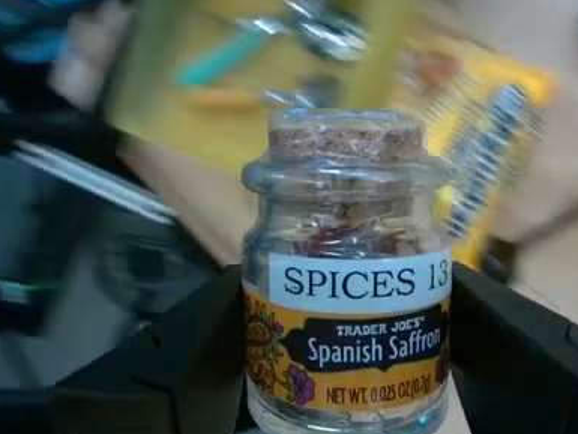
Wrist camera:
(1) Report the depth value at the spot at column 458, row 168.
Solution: 0.293 metres or so.
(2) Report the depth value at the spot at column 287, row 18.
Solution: 0.421 metres or so.
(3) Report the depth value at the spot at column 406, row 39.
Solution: 0.344 metres or so.
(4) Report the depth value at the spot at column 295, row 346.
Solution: 0.082 metres or so.
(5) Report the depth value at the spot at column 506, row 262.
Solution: 0.314 metres or so.
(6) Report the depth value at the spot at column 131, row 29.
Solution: 0.504 metres or so.
